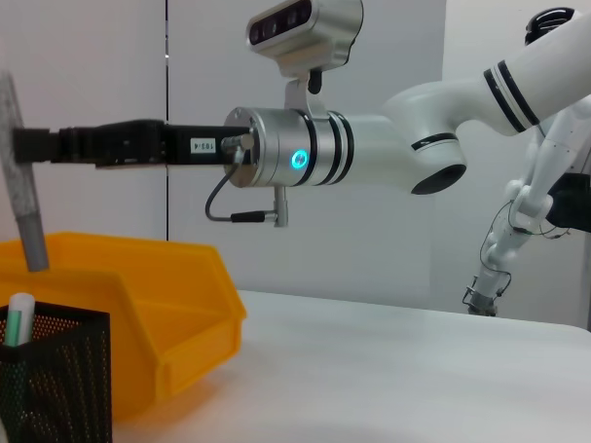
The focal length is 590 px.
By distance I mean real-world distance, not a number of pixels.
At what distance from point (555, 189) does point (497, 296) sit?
1.398 ft

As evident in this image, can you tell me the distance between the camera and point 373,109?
0.819 metres

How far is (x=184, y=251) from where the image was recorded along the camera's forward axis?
1.791 ft

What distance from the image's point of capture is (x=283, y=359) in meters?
0.598

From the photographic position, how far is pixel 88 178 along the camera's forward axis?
2.377 feet

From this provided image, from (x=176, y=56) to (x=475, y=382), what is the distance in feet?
1.965

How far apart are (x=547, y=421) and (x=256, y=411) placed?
23.3 cm

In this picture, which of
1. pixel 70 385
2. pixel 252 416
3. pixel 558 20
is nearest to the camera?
pixel 70 385

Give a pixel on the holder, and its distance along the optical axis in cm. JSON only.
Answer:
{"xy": [46, 381], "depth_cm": 31.5}

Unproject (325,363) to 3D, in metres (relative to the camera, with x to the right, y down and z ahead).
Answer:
(0.030, 0.142, 0.592)

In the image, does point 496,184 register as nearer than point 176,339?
No

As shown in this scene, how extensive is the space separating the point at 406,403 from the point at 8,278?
338mm

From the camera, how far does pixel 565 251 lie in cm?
235.7

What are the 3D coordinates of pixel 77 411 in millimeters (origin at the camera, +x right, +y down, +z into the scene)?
(-124, 108, 337)

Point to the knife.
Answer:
[15,166]

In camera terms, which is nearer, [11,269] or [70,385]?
[70,385]

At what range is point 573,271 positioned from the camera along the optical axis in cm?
235.5

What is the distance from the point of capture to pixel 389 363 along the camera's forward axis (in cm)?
59.8

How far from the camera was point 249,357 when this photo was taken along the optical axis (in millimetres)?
602
